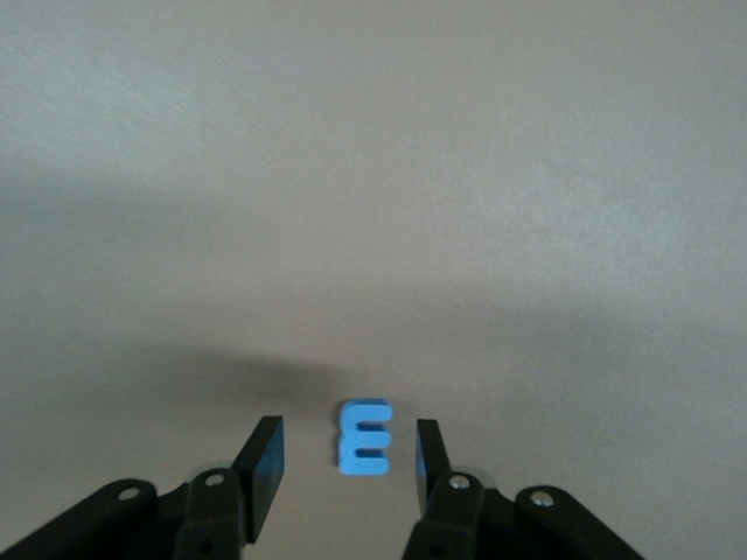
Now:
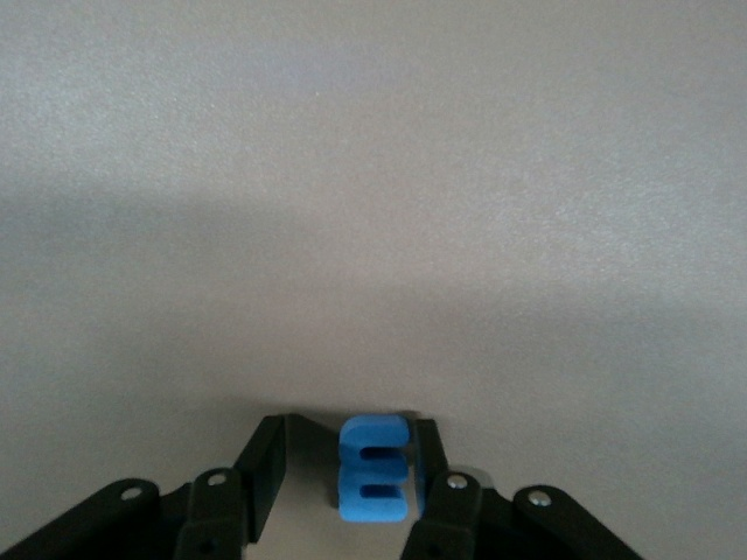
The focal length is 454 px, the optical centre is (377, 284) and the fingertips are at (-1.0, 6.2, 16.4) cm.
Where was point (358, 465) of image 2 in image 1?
[355, 434]
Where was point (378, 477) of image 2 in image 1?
[368, 443]
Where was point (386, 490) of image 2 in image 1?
[374, 452]
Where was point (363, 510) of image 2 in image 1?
[358, 466]
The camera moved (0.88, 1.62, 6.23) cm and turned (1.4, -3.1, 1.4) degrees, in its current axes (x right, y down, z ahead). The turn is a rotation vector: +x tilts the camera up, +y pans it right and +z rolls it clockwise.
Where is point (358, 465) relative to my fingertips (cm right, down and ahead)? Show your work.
Same point in image 1: (355, 434)
Lens distortion: small
Corrected for the turn = (355, 434) rotated by (-1.4, 3.1, -1.4) degrees = (383, 446)
Shift in x = 383 − 358 = 25 px
Pixels from centre = 383 − 377 = 6 px
Depth = (focal length × move right − pixels from centre × move ahead) ÷ shift = (454 × 0.88 − 6 × 6.23) ÷ 25 = (399.52 − 37.38) ÷ 25 = 362.14 ÷ 25 = 14.5 cm
Right of the camera = (x − centre x) × depth ÷ focal length = (358 − 377) × 14.5 ÷ 454 = -0.6 cm
Down from the camera = (y − centre y) × depth ÷ focal length = (465 − 284) × 14.5 ÷ 454 = 5.8 cm
Offset = (right, down, depth) − fingertips = (-0.6, 5.8, 14.5) − (-1.0, 6.2, 16.4) = (0.4, -0.4, -1.9) cm
Between the fingers? yes
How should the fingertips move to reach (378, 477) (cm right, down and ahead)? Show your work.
Same point in image 1: (368, 443)
Lens distortion: small
Corrected for the turn = (368, 443) rotated by (-1.4, 3.1, -1.4) degrees = (397, 456)
Shift in y = 456 − 477 = -21 px
Pixels from centre = 456 − 284 = 172 px
Depth = (focal length × move down − pixels from centre × move ahead) ÷ shift = (454 × 1.62 − 172 × 6.23) ÷ (-21) = (735.48 − 1071.56) ÷ (-21) = -336.08 ÷ (-21) = 16.0 cm
Right of the camera = (x − centre x) × depth ÷ focal length = (378 − 377) × 16.0 ÷ 454 = 0.0 cm
Down from the camera = (y − centre y) × depth ÷ focal length = (477 − 284) × 16.0 ÷ 454 = 6.8 cm
Offset = (right, down, depth) − fingertips = (0.0, 6.8, 16.0) − (-1.0, 6.2, 16.4) = (1.0, 0.6, -0.4) cm
Between the fingers? yes
